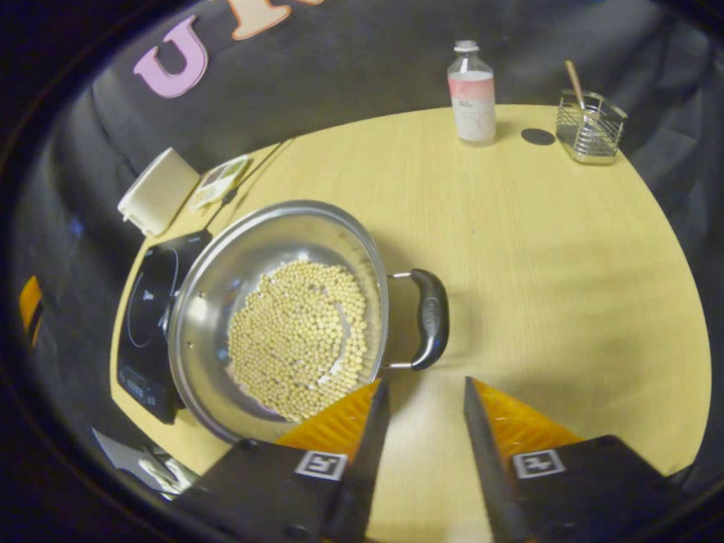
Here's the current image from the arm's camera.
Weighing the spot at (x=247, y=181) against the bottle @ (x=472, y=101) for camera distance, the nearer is the bottle @ (x=472, y=101).
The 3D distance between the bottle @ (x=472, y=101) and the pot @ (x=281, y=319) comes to 38 cm.
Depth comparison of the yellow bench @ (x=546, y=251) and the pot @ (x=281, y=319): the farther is the pot.
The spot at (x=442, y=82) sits 36 cm from the camera.
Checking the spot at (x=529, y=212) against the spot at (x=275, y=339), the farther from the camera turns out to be the spot at (x=275, y=339).
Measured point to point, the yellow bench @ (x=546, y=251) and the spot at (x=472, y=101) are 24 cm apart.
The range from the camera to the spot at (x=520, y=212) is 26 cm.
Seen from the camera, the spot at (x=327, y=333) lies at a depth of 27 cm.
